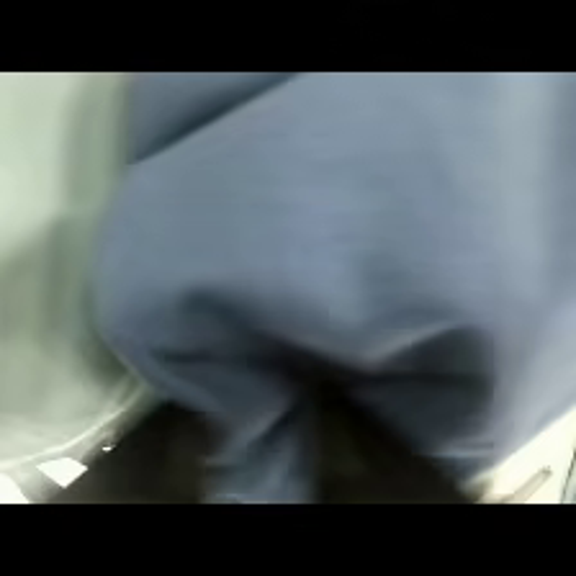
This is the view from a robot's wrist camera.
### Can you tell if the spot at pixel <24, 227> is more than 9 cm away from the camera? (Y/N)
Y.

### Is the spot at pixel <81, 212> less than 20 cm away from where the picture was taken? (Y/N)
Y.

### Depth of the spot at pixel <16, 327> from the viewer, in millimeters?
Approximately 160 mm.

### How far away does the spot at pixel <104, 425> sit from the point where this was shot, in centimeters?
Approximately 18.8 cm.

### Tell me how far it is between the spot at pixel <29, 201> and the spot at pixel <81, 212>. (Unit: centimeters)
Approximately 1.5 cm.

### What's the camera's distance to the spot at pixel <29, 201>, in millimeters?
Approximately 153 mm.

